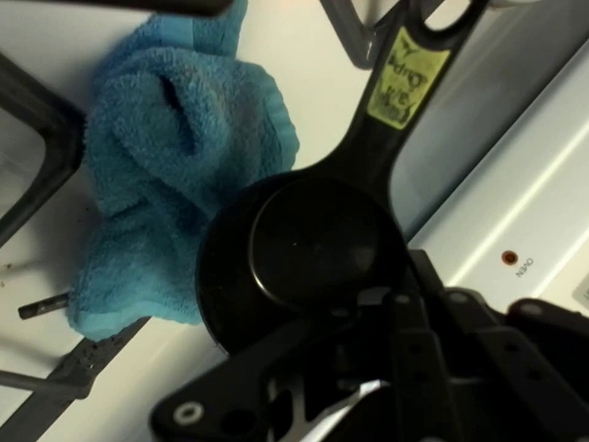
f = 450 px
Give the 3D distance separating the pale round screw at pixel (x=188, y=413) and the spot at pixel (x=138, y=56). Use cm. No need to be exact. Roughly 16cm in a straight line.
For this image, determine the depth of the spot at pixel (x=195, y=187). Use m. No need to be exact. The camera is 0.18m from the spot at pixel (x=195, y=187).
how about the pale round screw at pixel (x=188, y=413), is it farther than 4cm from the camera Yes.
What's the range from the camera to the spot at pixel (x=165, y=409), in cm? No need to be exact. 9cm, roughly.
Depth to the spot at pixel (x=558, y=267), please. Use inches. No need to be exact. 9in, roughly.
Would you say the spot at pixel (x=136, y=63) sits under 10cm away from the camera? No.
